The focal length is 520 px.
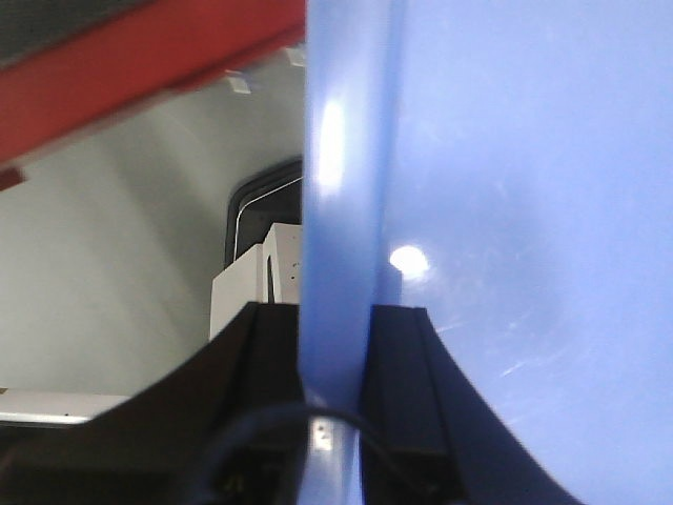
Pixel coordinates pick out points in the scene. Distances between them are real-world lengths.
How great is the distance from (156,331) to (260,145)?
1.475 feet

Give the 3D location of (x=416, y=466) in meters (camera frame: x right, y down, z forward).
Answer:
(0.012, 0.031, 0.068)

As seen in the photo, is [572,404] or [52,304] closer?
[572,404]

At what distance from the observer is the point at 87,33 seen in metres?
0.25

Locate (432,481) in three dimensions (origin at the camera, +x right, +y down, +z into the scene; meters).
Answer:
(0.014, 0.033, 0.067)

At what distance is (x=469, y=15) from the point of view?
0.13m

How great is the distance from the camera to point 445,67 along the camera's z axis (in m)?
0.14

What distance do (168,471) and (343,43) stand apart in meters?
0.07

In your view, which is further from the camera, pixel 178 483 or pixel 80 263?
pixel 80 263

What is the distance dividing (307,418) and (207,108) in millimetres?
982

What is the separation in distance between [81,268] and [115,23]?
0.91 meters

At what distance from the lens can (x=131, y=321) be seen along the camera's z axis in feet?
3.54

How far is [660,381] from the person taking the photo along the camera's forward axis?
0.18 metres

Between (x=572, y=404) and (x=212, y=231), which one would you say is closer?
(x=572, y=404)

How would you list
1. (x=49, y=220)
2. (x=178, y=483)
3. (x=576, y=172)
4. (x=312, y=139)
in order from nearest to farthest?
(x=178, y=483), (x=312, y=139), (x=576, y=172), (x=49, y=220)

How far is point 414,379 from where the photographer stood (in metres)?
0.08

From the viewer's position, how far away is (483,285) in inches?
6.32

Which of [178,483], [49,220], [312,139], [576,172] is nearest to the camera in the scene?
[178,483]

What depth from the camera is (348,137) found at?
9.9 centimetres

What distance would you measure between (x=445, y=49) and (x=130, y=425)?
11.3 centimetres

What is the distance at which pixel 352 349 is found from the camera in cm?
9.4

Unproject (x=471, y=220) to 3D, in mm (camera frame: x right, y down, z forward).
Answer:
(43, -3, 152)

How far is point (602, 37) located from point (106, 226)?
1033 millimetres
